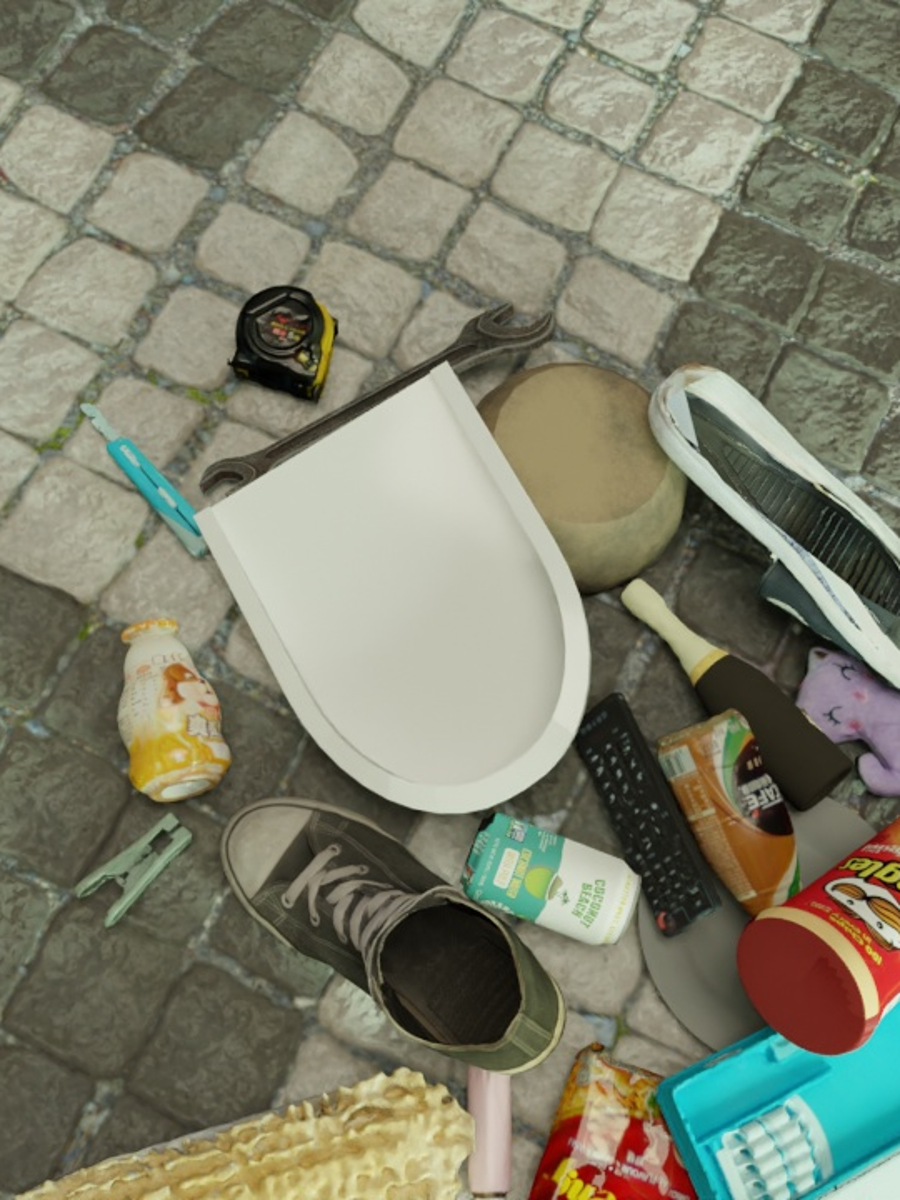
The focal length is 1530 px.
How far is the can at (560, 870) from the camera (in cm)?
92.9
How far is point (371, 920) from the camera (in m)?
0.82
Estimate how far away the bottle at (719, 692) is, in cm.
98.6
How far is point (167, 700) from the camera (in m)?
0.91
